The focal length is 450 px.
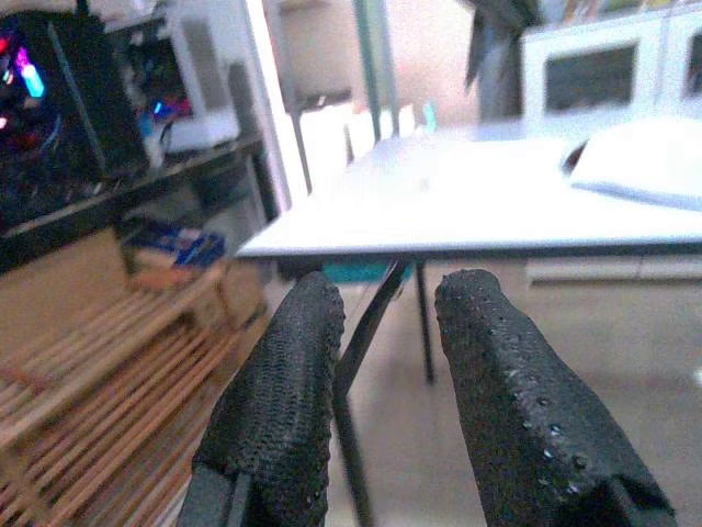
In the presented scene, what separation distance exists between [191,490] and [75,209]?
1.083 metres

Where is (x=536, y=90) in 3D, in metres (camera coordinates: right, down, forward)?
(0.530, -0.503, 1.276)

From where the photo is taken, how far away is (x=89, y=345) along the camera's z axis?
828 millimetres

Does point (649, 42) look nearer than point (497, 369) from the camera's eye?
No

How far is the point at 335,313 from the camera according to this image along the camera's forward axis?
9.0 centimetres

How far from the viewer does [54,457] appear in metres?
0.796

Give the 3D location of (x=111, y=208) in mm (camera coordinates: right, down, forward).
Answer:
(-574, -134, 1050)

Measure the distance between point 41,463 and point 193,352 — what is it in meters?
0.392

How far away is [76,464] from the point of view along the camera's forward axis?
0.815m

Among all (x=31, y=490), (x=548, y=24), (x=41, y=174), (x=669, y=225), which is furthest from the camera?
(x=548, y=24)

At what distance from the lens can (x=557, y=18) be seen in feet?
4.633

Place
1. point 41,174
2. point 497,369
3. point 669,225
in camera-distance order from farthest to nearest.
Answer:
point 41,174
point 669,225
point 497,369

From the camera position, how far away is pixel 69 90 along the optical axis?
0.990 meters

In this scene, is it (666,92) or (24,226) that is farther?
(666,92)

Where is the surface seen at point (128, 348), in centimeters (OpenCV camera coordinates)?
(-41.0, 15.3, 81.0)

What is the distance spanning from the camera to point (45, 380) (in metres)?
0.716

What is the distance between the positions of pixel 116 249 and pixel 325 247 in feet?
2.760

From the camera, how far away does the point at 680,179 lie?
0.378 meters

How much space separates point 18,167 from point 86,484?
716 mm

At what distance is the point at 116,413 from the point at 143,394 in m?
0.068

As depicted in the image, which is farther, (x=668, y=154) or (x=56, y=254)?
(x=56, y=254)

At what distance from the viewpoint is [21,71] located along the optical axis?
1009 mm

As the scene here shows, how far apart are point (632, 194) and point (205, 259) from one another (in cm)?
107.5
